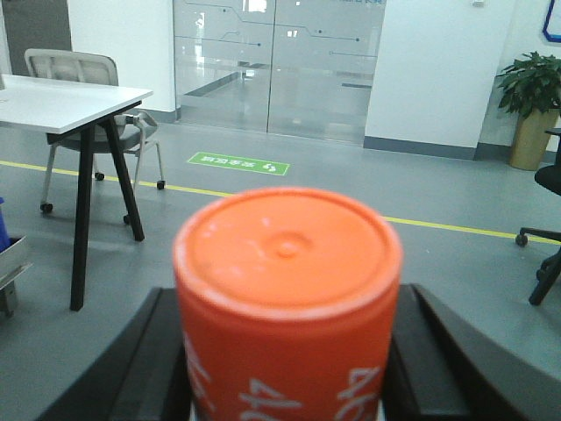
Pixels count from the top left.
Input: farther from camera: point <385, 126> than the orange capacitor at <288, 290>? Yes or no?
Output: yes
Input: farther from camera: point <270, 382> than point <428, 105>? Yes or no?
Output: no
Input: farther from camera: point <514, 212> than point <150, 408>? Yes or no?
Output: yes
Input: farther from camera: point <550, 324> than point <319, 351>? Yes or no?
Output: yes
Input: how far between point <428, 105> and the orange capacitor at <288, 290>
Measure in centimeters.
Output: 389.7 cm
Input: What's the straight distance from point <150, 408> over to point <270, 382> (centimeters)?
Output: 2.0 cm
